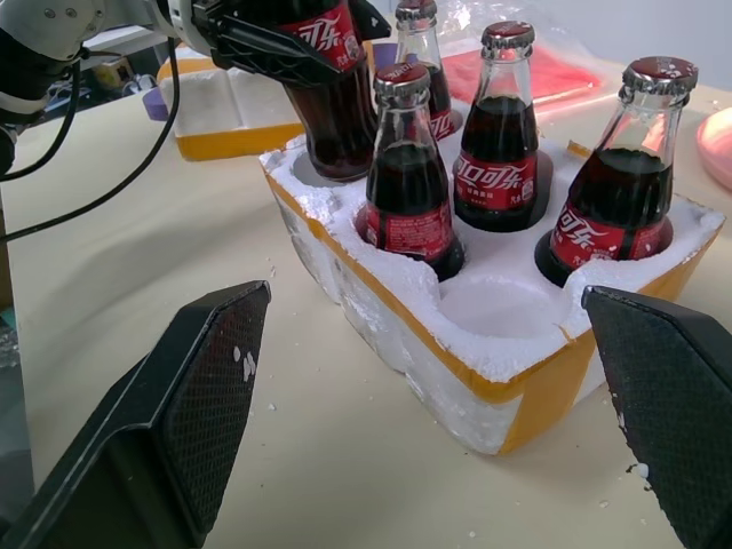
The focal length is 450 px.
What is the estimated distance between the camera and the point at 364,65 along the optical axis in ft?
0.90

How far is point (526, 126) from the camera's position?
0.25m

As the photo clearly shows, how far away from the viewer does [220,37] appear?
23.0cm

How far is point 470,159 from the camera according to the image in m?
0.26

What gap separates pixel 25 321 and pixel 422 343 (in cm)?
36.1

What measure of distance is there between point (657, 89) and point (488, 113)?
86 mm

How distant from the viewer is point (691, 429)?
0.07m

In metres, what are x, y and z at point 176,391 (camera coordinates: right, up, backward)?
(-0.025, -0.016, -0.061)

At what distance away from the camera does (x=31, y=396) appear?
326 mm

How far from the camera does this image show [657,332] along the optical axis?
0.07 meters

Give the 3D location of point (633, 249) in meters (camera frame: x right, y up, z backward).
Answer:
(0.130, 0.011, -0.214)

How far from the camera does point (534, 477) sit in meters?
0.23

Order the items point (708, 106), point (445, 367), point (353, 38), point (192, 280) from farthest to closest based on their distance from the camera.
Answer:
point (708, 106) > point (192, 280) > point (353, 38) > point (445, 367)

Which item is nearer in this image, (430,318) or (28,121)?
(430,318)

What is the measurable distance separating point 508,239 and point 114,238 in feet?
1.26

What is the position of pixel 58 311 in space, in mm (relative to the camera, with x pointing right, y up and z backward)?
(-261, -33, -387)

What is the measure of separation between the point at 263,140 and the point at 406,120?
34.5 centimetres

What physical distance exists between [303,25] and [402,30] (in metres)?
0.09

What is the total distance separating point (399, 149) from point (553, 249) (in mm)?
101

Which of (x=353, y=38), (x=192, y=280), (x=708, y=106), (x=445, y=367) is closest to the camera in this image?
(x=445, y=367)

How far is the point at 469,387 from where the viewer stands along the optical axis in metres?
0.19

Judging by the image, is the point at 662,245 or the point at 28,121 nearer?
the point at 662,245
